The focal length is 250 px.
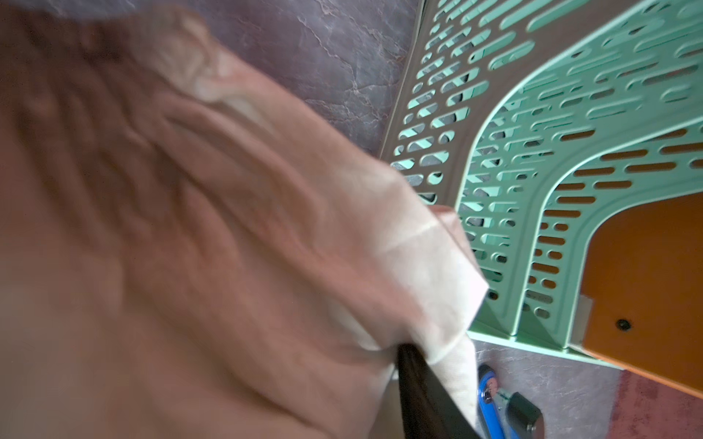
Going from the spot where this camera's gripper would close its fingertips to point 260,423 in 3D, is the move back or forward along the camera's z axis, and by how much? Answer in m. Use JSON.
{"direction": "back", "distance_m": 0.034}

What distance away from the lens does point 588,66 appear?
0.168 m

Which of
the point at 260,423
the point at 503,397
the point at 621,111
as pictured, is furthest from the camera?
the point at 503,397

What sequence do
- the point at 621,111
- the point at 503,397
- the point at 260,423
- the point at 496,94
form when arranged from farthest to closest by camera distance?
the point at 503,397
the point at 621,111
the point at 496,94
the point at 260,423

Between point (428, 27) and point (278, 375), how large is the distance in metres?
0.245

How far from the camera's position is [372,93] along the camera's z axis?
0.655ft

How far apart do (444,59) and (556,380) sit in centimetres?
48.9

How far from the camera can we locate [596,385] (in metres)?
0.476

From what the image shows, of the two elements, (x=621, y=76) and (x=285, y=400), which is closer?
(x=285, y=400)

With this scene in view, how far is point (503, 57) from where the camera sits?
0.130 metres

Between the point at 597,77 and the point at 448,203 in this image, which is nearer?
the point at 448,203

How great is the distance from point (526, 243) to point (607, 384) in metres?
0.611

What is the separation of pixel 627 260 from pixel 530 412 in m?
0.164

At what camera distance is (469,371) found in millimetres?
88

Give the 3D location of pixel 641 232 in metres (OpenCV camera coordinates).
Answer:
(0.224, 0.010, 0.189)

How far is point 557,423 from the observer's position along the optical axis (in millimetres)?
404

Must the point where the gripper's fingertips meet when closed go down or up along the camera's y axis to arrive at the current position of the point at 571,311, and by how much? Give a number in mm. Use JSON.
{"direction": "down", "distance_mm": 20}

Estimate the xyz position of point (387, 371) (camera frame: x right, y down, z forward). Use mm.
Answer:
(14, 51, 88)

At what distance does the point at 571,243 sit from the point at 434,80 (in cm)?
17.4

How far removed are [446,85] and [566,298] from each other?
7.38 inches

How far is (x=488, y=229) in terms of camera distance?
19.1 centimetres

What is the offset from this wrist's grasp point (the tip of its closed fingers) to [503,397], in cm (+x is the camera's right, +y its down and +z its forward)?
(16.4, 12.9, 16.7)

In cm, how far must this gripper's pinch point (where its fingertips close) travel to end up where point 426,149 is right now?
12.1

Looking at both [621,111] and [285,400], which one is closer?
[285,400]

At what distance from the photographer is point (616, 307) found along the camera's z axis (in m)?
0.186

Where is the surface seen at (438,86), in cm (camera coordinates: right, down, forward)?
(6.1, -8.3, 16.6)

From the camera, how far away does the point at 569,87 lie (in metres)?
0.175
